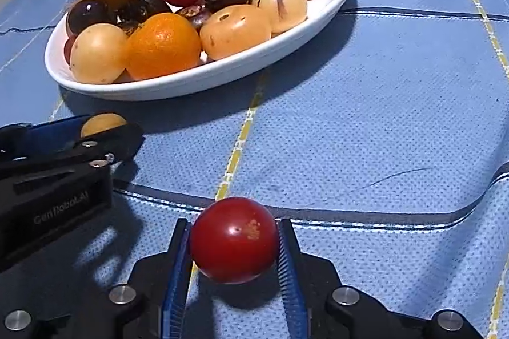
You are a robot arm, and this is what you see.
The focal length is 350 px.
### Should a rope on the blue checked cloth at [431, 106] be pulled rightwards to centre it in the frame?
no

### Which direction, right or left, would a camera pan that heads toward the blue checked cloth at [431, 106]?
right

